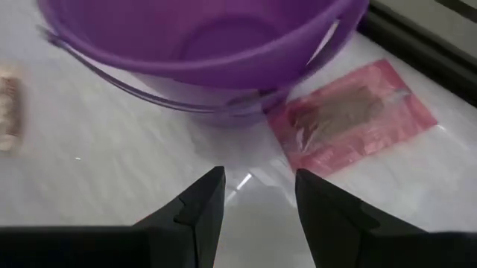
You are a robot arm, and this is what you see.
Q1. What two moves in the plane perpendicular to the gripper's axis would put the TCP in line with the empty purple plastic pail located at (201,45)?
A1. 4.4 centimeters to the left, 5.6 centimeters up

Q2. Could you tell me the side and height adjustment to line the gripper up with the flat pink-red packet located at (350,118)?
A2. 7.4 centimeters to the right, 0.3 centimeters up

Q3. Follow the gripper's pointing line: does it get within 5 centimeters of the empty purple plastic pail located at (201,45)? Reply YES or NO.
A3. NO

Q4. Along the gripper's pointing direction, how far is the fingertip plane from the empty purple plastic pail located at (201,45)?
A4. 13.1 centimeters

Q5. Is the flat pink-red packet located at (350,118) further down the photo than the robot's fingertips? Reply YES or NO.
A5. NO

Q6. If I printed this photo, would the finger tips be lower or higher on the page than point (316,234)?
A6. higher

